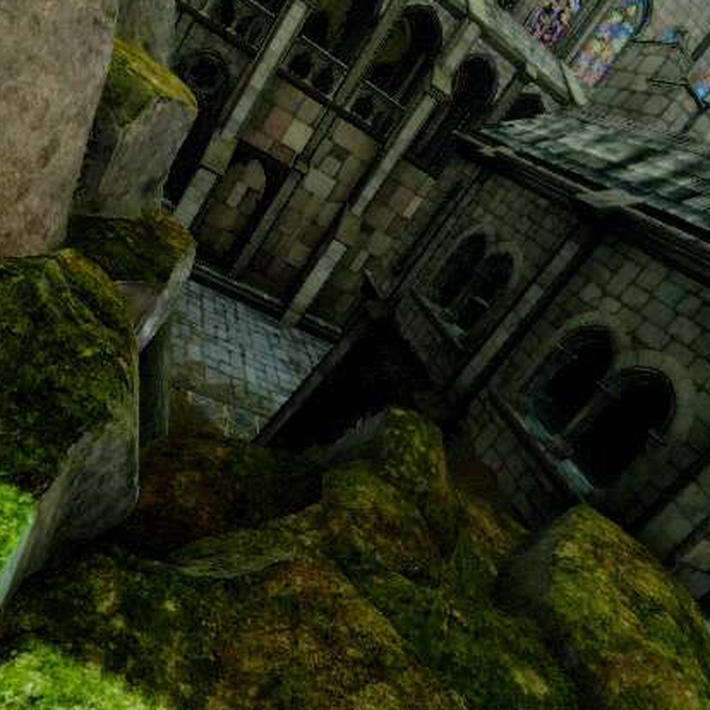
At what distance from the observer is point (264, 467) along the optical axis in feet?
19.9

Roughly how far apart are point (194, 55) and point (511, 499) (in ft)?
57.8

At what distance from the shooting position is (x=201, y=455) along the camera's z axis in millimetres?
5595

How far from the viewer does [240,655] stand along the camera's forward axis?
2.23 meters

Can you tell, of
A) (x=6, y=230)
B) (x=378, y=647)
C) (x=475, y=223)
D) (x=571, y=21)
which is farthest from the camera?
(x=571, y=21)

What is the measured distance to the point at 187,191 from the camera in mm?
19328

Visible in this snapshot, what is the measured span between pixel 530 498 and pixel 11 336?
24.9 feet

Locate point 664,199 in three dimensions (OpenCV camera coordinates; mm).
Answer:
(4657, -2400, 8393)

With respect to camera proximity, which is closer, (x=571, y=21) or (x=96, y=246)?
(x=96, y=246)

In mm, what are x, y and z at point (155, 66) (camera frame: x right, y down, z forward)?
(-1981, -2863, 4975)

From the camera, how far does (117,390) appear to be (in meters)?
2.23

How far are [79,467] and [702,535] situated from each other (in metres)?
6.30

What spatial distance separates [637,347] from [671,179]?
324 cm

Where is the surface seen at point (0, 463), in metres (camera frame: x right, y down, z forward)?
(-1.16, 0.34, 1.77)

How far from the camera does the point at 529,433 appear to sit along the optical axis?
841cm

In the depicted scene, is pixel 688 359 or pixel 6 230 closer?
pixel 6 230

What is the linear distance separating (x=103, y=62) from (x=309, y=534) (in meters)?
3.67

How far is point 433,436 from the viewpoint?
6190 millimetres

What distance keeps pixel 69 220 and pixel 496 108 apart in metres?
21.2

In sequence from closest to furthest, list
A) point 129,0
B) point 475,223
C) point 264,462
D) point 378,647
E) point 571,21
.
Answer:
1. point 378,647
2. point 129,0
3. point 264,462
4. point 475,223
5. point 571,21

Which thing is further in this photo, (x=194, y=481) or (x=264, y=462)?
(x=264, y=462)

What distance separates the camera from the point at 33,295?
200 cm

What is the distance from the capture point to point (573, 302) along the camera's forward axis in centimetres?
874
